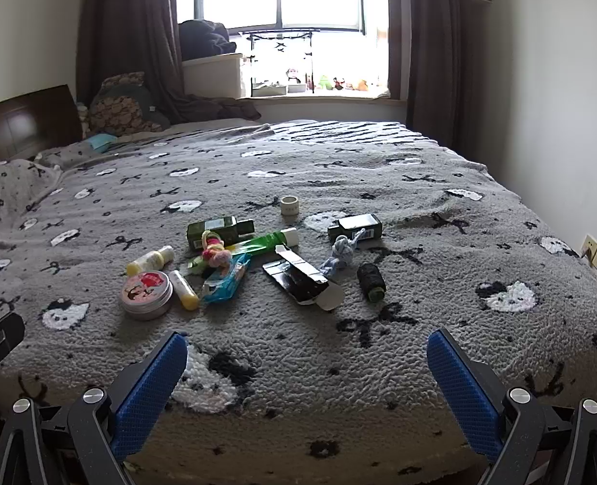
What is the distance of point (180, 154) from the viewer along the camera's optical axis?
3.280ft

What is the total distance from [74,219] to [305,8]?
2429 mm

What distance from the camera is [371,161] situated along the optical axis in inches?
31.38

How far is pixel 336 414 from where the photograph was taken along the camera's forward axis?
9.15 inches

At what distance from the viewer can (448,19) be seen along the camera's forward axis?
1242 millimetres

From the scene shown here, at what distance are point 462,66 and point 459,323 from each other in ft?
6.107

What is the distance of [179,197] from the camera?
653 millimetres

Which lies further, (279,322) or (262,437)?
(279,322)

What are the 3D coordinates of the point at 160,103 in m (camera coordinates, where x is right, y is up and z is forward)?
(-0.870, 0.885, 1.587)

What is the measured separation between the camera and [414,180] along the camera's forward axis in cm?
66.8

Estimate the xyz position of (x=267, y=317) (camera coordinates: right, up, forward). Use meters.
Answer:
(-0.034, -0.083, 0.322)

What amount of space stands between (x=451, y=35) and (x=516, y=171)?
2.976 feet

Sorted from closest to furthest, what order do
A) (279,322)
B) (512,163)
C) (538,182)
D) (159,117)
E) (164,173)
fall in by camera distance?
(279,322) → (164,173) → (538,182) → (512,163) → (159,117)

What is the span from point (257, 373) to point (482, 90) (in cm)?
200.4

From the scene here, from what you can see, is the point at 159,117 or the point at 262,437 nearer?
the point at 262,437

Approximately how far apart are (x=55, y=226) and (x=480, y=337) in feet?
3.009

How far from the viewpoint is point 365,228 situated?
44.2 cm

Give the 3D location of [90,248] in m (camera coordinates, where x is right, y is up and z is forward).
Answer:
(-0.417, -0.008, 0.489)

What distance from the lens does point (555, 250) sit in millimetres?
395

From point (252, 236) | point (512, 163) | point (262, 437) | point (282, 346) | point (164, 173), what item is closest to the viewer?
point (262, 437)

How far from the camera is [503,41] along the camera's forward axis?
3.667ft

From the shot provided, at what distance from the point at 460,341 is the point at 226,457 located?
266 mm

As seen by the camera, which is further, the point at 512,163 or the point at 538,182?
the point at 512,163
